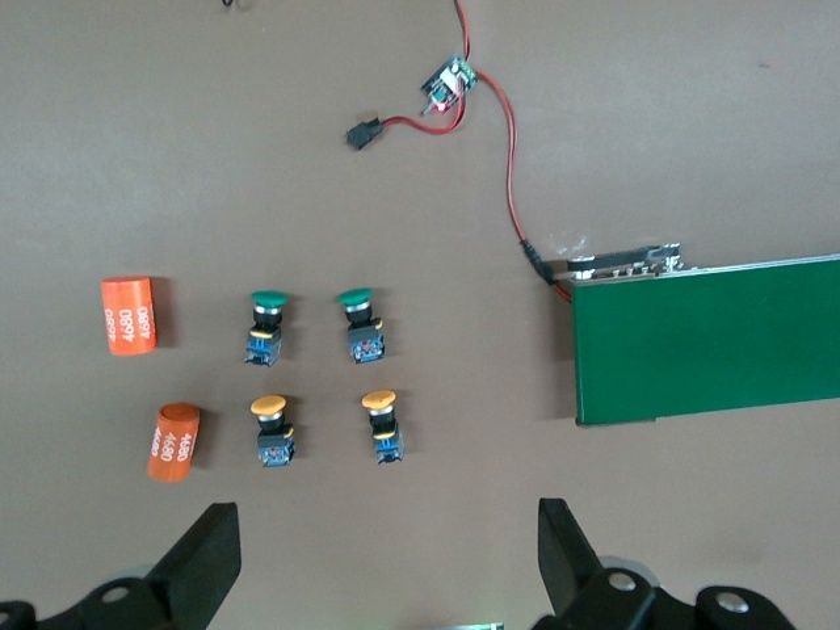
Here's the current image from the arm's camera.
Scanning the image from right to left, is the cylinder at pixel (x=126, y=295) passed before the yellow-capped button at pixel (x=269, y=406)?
No
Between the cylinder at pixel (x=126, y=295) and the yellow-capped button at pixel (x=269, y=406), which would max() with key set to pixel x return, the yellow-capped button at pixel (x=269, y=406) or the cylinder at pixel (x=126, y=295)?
The yellow-capped button
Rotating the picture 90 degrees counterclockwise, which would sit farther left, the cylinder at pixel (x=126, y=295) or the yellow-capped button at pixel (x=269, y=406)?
The cylinder
